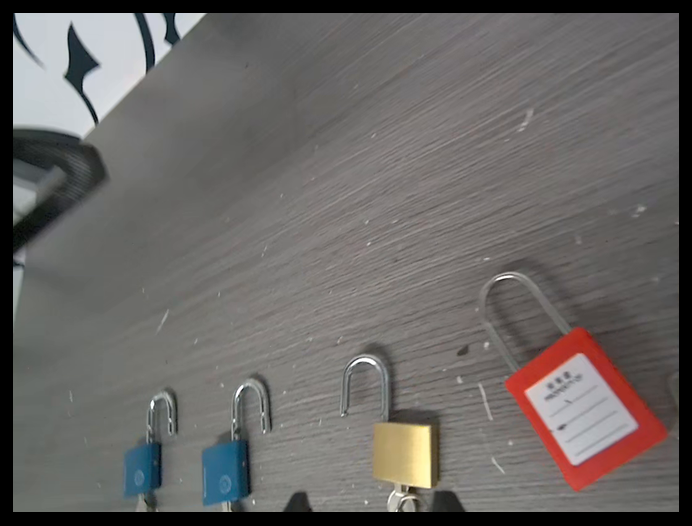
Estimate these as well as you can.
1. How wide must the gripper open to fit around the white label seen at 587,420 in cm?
2.7
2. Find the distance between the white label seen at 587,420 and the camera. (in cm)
15.6
